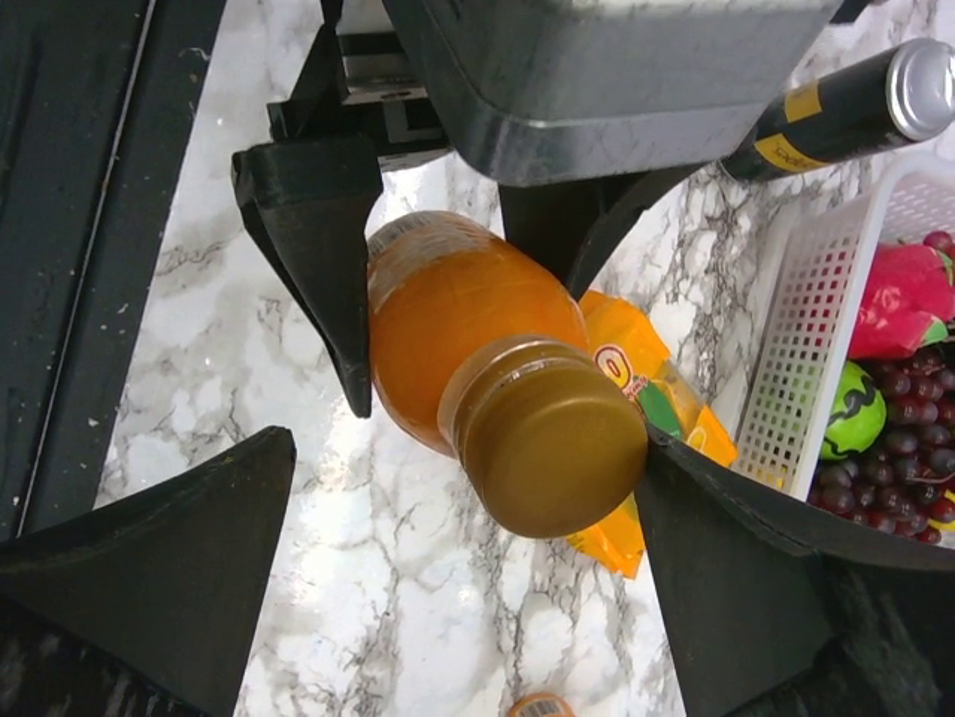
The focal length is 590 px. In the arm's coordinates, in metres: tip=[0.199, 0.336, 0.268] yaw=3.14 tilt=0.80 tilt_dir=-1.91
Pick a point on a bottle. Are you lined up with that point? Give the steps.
Bottle: pixel (485, 372)
Where the gripper would land if lowered straight down: (457, 439)
Error right in the picture: about 0.002 m
Error up in the picture: about 0.019 m
Picture right, in the arm's axes = (cos(yaw), sin(yaw)) = (cos(3.14), sin(3.14)) = (-1.000, 0.002)
Picture up, in the arm's axes = (-sin(yaw), cos(yaw)) = (-0.002, -1.000)
Move = error right * picture right + error up * picture up = 0.002 * (-1.000, 0.002) + 0.019 * (-0.002, -1.000) = (-0.002, -0.019) m
Goal = tip + move = (0.199, 0.336) + (-0.002, -0.019) = (0.197, 0.317) m
Distance to move = sqrt((-0.002)^2 + (-0.019)^2) = 0.019 m
Lined up (within 0.02 m)? 0.019 < 0.02, so yes
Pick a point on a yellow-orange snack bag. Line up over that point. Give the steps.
Yellow-orange snack bag: pixel (631, 354)
Where the gripper would land if lowered straight down: (457, 439)
Error right in the picture: about 0.168 m
Error up in the picture: about -0.005 m (measured parallel to the ground, though from here the point appears above the landing spot)
Picture right, in the arm's axes = (cos(yaw), sin(yaw)) = (cos(3.14), sin(3.14)) = (-1.000, 0.002)
Picture up, in the arm's axes = (-sin(yaw), cos(yaw)) = (-0.002, -1.000)
Move = error right * picture right + error up * picture up = 0.168 * (-1.000, 0.002) + (-0.005) * (-0.002, -1.000) = (-0.168, 0.005) m
Goal = tip + move = (0.199, 0.336) + (-0.168, 0.005) = (0.031, 0.341) m
Distance to move = sqrt((-0.168)^2 + 0.005^2) = 0.168 m
Lined up before the move (within 0.02 m)? 0.168 >= 0.02, so no
